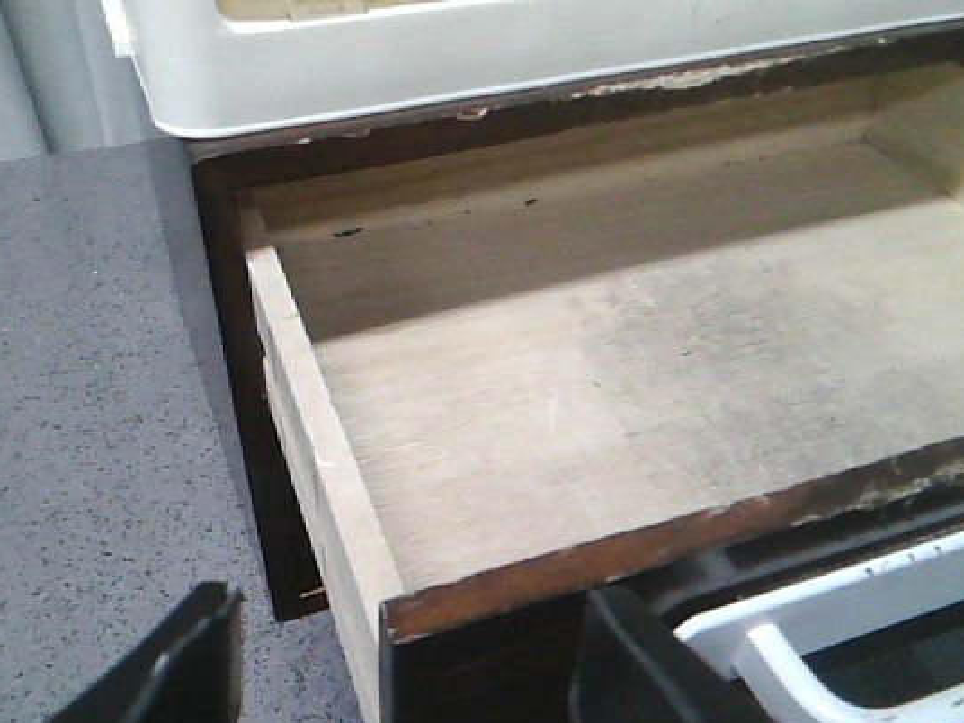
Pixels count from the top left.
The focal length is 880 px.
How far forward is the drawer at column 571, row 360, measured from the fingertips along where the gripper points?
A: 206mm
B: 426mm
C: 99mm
A
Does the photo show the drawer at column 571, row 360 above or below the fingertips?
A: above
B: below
A
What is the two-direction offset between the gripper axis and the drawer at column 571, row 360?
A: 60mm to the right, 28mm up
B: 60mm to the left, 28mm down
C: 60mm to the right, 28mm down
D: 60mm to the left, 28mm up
C
